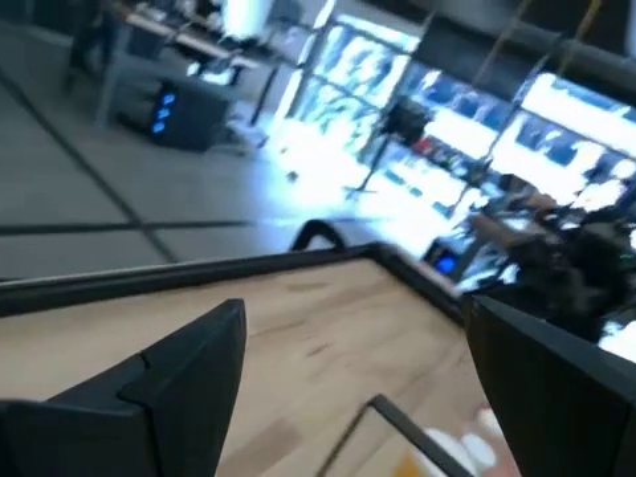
I want to know how far the surface at [406, 341] is from the surface at [591, 382]. Report lengths in inches. Number only.
24

What's the depth of the surface at [406, 341] in this frame in inches? Number only.
26

Tell me the distance from the viewpoint to the surface at [166, 202]. Report lengths in inches. Number only.
96

Order the surface at [424, 374] and the surface at [396, 98] by distance to the camera: which is closest?
surface at [424, 374]

Find the depth of the surface at [300, 329]. Report lengths in inches. Number only.
22

Depth reading at the surface at [341, 187] in inches? Number only.
164

